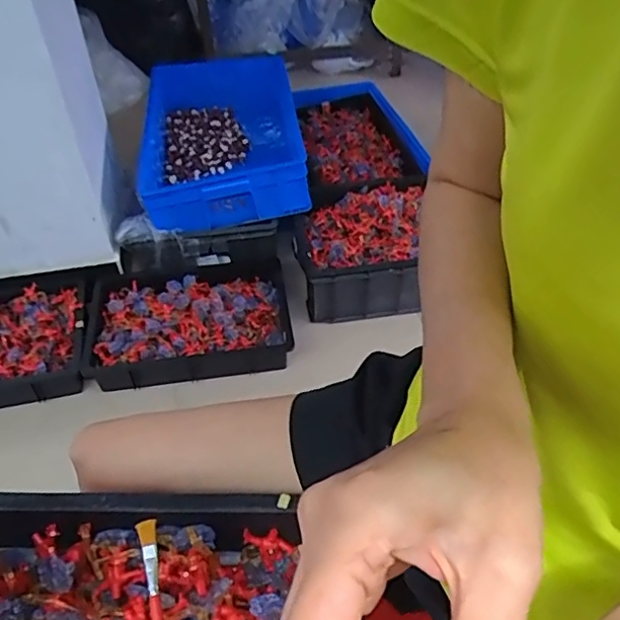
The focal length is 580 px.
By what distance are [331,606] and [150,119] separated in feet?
5.730

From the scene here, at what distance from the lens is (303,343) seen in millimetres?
1351

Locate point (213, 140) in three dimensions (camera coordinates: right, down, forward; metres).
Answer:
(-0.305, -0.535, 1.839)

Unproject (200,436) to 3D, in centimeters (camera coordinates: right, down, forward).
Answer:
(-11.2, 12.9, 59.6)

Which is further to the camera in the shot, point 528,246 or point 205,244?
point 205,244

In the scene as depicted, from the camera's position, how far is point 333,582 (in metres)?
0.157

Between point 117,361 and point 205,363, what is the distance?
0.639ft

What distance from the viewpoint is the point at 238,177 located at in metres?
1.412

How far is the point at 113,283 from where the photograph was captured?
4.846 feet

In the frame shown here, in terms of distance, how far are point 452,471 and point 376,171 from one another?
1.699 m

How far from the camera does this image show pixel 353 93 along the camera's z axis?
81.52 inches

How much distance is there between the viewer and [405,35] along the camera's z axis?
0.275 m

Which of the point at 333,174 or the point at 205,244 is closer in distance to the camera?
the point at 205,244

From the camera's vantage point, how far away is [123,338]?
1.331 m

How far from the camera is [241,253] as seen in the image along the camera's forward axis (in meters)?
1.504

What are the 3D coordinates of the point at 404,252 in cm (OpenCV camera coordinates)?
(22.3, -13.5, 137.5)

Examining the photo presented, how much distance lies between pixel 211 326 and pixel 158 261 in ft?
0.882

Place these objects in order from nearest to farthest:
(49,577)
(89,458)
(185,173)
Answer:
(49,577), (89,458), (185,173)

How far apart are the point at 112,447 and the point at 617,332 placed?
0.528m

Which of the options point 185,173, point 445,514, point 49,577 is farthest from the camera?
point 185,173

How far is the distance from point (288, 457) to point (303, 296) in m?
1.053

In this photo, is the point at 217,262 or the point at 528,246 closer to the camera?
the point at 528,246

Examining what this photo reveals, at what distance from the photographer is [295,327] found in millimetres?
1409
